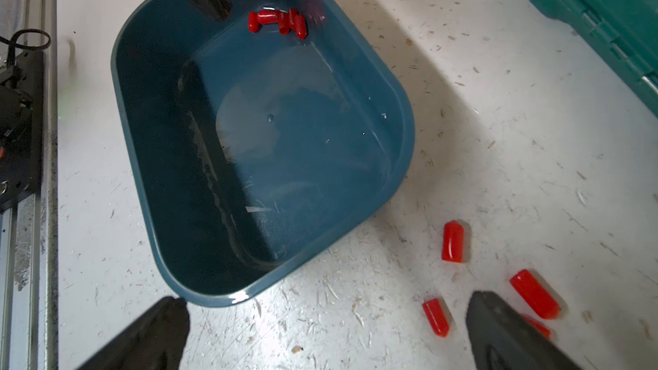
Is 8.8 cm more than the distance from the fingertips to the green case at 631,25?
No.

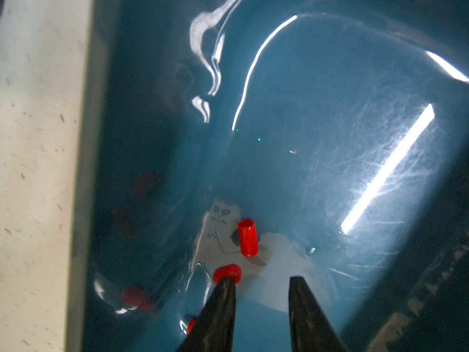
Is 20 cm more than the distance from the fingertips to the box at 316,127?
Yes.

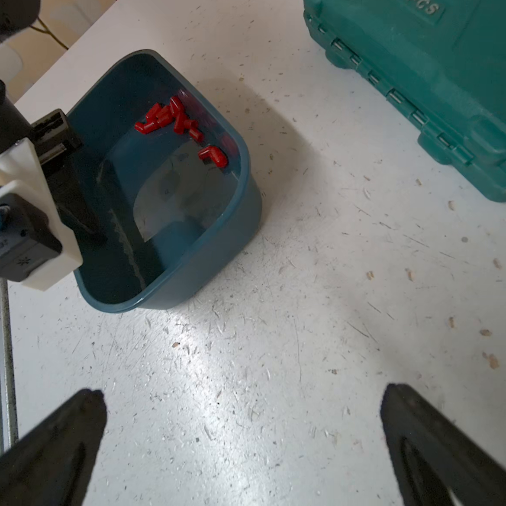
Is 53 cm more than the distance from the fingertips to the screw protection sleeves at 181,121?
Yes.

